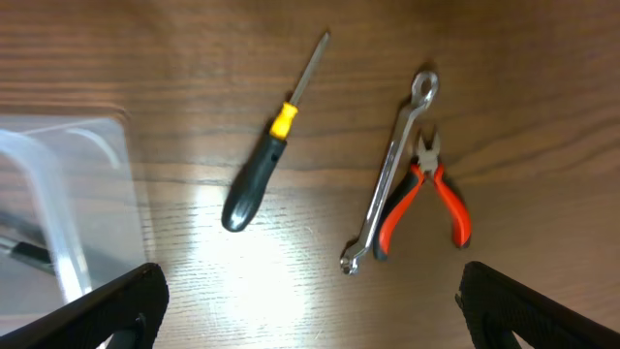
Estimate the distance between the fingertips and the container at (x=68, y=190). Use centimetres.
Around 21.2 centimetres.
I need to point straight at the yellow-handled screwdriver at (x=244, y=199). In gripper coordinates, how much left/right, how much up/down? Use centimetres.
Left: 4.4 centimetres, down: 3.5 centimetres.
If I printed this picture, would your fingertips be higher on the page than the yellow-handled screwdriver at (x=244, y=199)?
No.
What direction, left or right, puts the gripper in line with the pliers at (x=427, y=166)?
Right.
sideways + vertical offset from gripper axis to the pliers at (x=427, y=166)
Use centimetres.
Right: 8.9 centimetres, down: 2.2 centimetres.
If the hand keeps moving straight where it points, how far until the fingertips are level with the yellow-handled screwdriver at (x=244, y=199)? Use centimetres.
Around 11.8 centimetres.
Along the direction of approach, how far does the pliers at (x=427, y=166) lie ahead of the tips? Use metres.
Around 0.145 metres.
